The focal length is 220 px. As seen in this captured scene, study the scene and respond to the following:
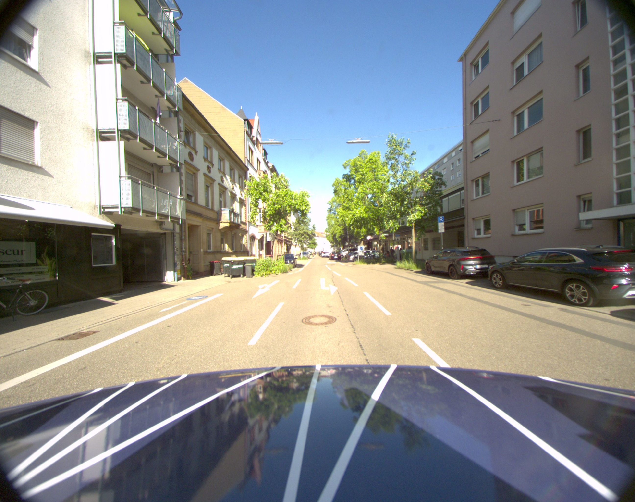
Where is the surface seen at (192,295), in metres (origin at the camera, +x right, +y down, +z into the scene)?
(-5.50, 1.83, 9.72)

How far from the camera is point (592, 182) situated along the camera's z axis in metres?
8.94

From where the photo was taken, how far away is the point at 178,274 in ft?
42.0

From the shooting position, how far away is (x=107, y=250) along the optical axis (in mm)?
8722

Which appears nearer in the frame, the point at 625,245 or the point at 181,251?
the point at 625,245

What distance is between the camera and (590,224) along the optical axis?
9.33 meters

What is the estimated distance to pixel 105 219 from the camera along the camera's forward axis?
8.60m

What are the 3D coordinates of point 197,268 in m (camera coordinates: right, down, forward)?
(-8.26, 1.03, 15.15)

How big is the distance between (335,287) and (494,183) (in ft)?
40.6

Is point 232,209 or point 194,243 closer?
point 194,243

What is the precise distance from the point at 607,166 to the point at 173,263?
19794mm

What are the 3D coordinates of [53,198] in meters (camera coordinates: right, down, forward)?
(-8.21, -1.71, 6.90)

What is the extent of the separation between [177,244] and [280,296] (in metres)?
8.18

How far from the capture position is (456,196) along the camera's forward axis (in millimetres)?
21381

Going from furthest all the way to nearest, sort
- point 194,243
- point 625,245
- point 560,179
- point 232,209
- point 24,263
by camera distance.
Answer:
point 232,209 > point 194,243 > point 560,179 > point 625,245 > point 24,263

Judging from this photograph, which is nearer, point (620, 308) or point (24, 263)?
point (620, 308)

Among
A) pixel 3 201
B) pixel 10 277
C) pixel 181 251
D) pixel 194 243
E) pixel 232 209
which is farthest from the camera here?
pixel 232 209

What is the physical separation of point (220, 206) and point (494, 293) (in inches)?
740

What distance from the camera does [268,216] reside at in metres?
17.5

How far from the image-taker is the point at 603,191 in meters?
8.58

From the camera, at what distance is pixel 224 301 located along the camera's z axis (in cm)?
824

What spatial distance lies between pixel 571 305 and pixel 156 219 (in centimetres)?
1448

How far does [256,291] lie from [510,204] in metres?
14.8
